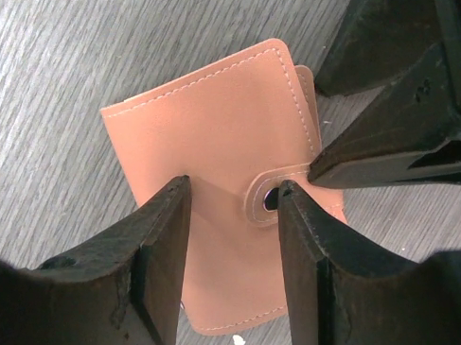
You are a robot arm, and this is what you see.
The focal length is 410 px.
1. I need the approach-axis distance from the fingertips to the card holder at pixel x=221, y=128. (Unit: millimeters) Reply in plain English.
The gripper's remaining advance to be level with the card holder at pixel x=221, y=128 is 12 millimeters.
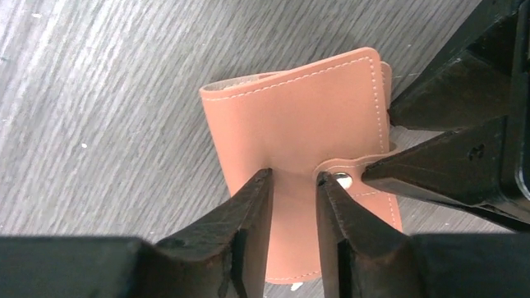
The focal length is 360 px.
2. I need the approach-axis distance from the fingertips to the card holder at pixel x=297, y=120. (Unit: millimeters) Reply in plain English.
The gripper's remaining advance to be level with the card holder at pixel x=297, y=120 is 9 millimeters.
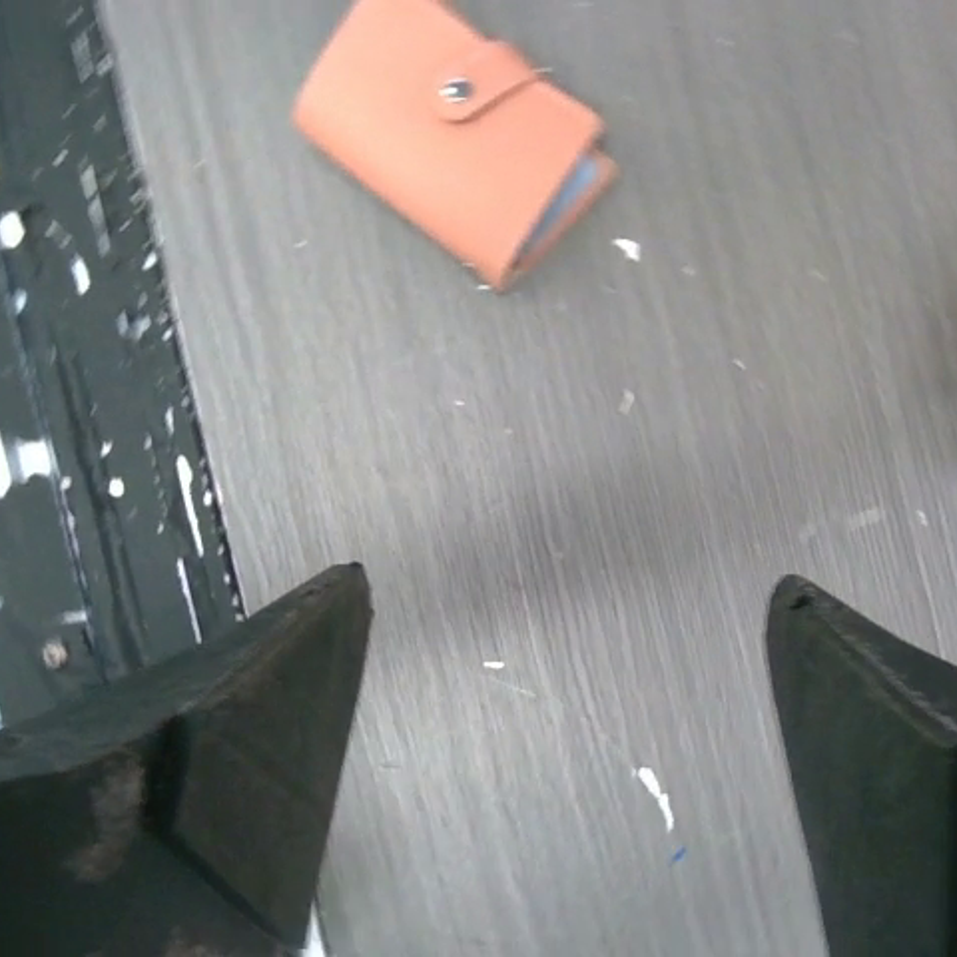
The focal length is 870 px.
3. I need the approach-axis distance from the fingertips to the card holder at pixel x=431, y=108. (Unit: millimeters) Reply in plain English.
The gripper's remaining advance to be level with the card holder at pixel x=431, y=108 is 248 millimeters.
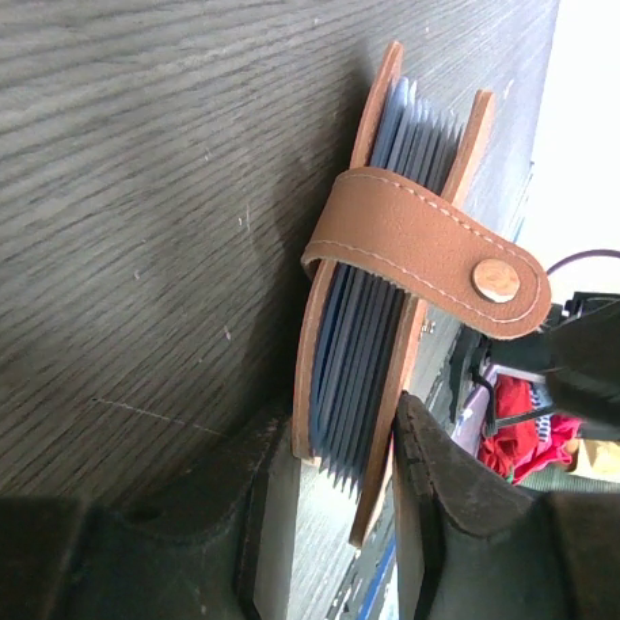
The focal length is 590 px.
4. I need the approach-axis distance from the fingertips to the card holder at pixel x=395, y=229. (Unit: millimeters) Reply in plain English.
The gripper's remaining advance to be level with the card holder at pixel x=395, y=229 is 7 millimeters.
